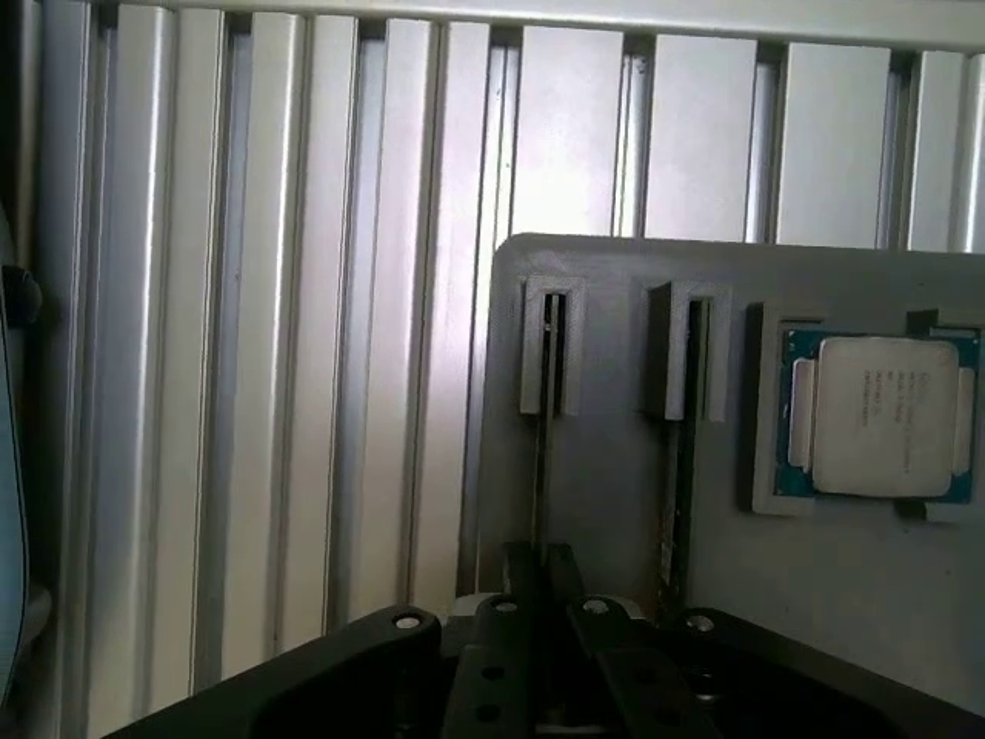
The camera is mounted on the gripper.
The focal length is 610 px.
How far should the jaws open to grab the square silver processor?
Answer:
Best guess: 3.8 centimeters.
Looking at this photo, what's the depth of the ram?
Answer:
17.1 centimeters or so.
